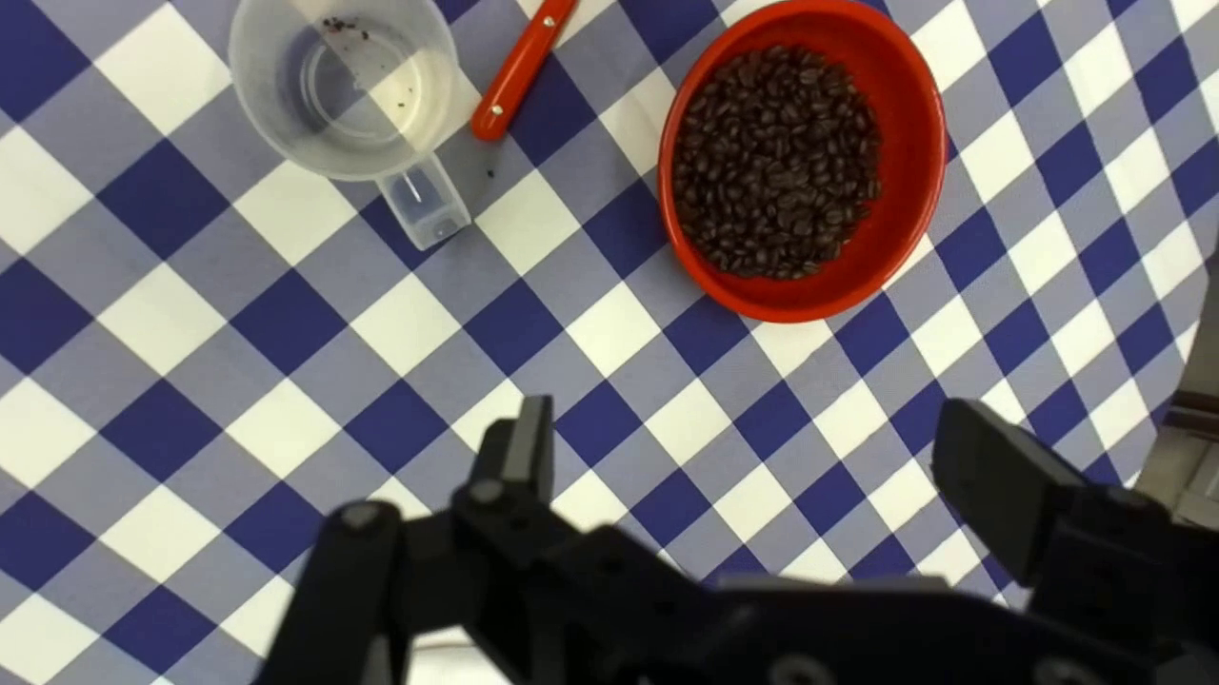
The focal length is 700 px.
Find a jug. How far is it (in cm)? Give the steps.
Pixel: (343, 144)
Edge pixels: (257, 130), (452, 115)
Span in pixels = √((452 - 257)² + (130 - 115)²) = 196 px
True span ≈ 9.2 cm
Depth = focal length · true span / span in pixels = 700 · 9.2 / 196 = 32.9 cm
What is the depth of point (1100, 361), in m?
0.511
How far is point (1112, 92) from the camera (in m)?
0.454
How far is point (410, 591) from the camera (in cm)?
10.9
